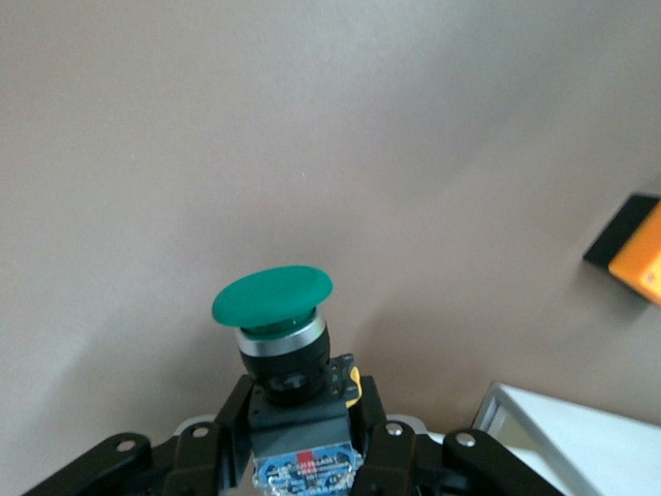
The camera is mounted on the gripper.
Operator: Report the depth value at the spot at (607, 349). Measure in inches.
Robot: Its depth is about 15.0 inches.
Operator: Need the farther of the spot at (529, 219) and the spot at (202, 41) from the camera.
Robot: The more distant is the spot at (529, 219).
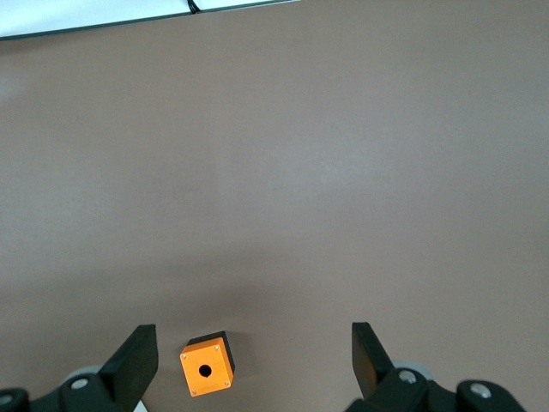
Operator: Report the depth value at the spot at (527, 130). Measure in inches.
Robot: Its depth is about 24.0 inches.
